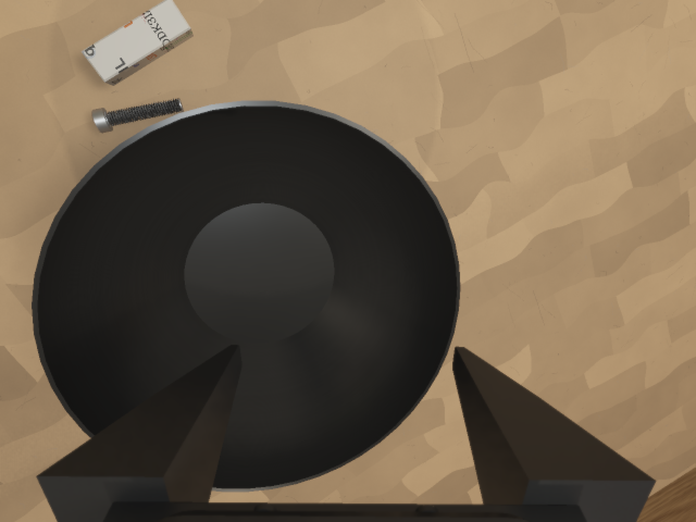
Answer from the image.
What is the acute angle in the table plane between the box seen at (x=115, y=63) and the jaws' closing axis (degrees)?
32
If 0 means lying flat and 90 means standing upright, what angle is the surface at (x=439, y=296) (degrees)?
70
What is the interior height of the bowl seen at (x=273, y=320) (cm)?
7.1
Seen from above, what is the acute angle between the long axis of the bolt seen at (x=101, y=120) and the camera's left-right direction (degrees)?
12
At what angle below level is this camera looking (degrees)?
68
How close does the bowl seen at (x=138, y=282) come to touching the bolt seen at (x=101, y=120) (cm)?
3.7
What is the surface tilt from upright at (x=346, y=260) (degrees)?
52
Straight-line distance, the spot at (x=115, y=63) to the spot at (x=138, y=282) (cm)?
11.4
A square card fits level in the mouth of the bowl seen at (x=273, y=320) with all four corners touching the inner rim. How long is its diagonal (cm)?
20.3
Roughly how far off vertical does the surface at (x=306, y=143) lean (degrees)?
36
